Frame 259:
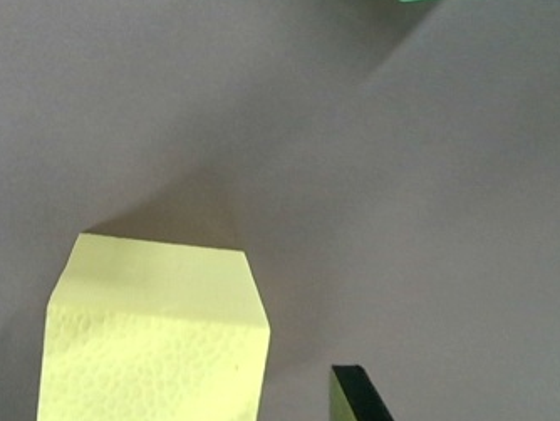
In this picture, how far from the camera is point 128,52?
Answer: Roughly 21.1 cm.
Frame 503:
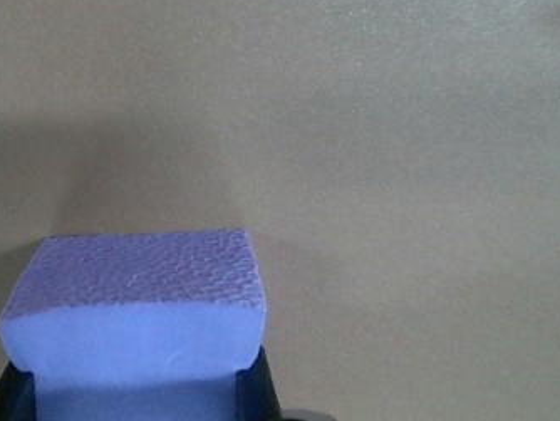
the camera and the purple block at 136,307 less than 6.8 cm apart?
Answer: no
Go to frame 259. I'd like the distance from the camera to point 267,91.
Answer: Roughly 22.2 cm.
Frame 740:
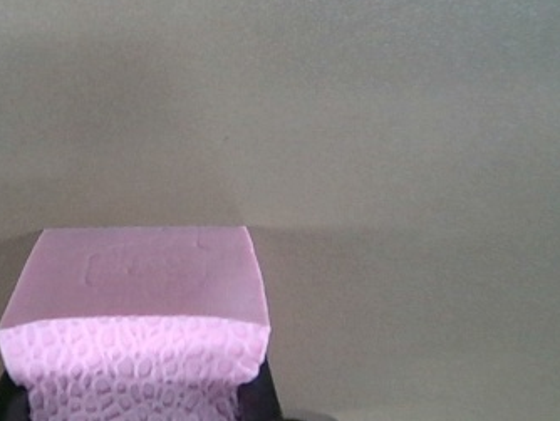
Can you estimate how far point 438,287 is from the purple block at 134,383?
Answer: About 10.9 cm.
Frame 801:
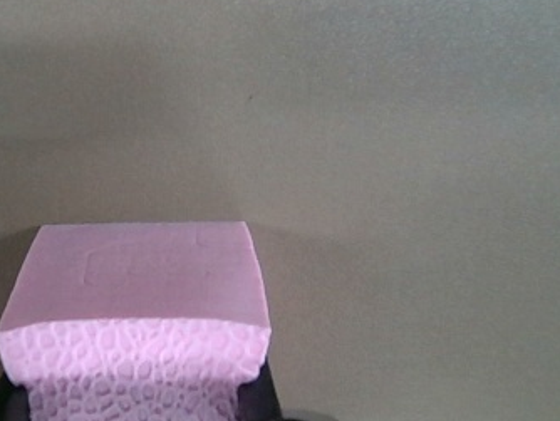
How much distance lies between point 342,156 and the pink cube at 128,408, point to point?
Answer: That's roughly 9.4 cm.
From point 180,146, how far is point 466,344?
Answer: I'd say 11.0 cm.
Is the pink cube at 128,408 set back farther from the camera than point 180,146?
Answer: no
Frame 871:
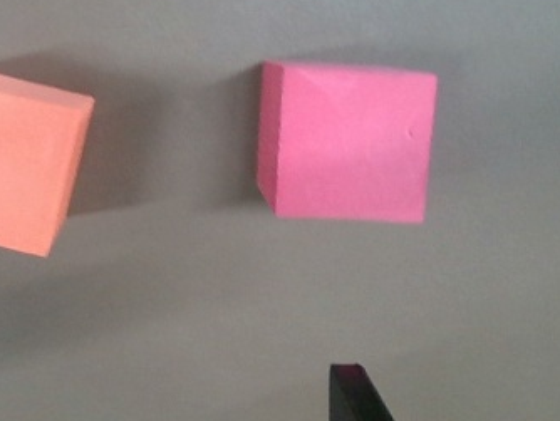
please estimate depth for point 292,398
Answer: Approximately 34.6 cm.
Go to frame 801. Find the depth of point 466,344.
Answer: The depth is 21.9 cm.
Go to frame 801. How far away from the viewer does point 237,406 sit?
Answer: Looks like 14.2 cm.
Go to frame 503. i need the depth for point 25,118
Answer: 18.2 cm or so.
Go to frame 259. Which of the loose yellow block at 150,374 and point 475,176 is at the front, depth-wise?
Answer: It's the loose yellow block at 150,374.
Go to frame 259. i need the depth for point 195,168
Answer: 22.6 cm, roughly.
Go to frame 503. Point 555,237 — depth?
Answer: It's about 21.1 cm away.
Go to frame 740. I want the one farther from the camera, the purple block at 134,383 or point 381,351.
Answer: Point 381,351 is farther.
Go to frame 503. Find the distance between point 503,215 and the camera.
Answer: Somewhere near 20.7 cm.
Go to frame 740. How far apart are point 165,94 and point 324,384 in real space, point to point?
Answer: They're about 10.6 cm apart.
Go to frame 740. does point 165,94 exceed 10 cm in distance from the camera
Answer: yes
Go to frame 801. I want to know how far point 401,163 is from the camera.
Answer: It's roughly 19.7 cm from the lens.
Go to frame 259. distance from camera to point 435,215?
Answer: The camera is 24.6 cm from point 435,215.
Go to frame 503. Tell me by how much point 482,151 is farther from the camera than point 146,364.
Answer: 6.2 cm farther.
